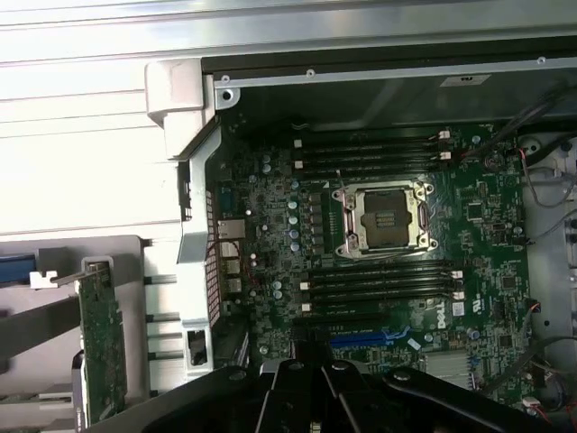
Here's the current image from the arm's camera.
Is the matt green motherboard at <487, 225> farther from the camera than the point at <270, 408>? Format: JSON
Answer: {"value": true}
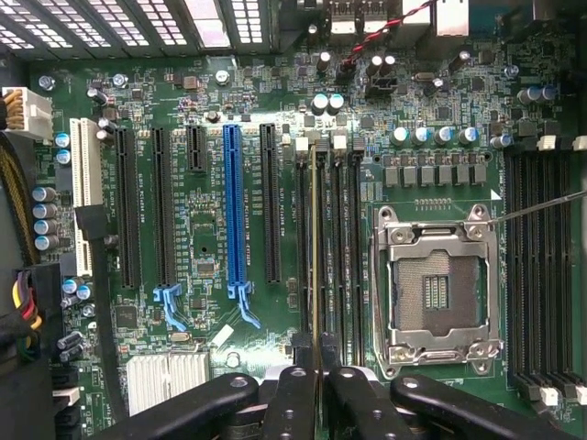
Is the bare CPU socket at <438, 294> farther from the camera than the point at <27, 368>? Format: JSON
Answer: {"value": true}
